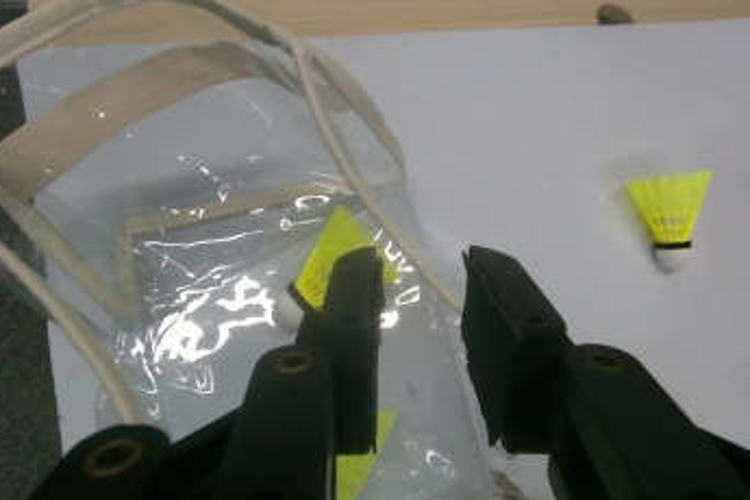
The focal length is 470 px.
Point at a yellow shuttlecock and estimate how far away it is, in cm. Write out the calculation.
Position in the image: (668, 196)
Edges: (668, 174), (681, 265)
Span in pixels = sqrt((681 - 668)^2 + (265 - 174)^2) = 92 px
Physical span ≈ 7.8 cm
Distance from the camera = focal length * physical span / span in pixels = 470 * 7.8 / 92 = 39.8 cm
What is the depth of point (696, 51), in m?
0.49
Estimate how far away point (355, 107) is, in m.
0.22
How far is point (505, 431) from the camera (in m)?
0.08
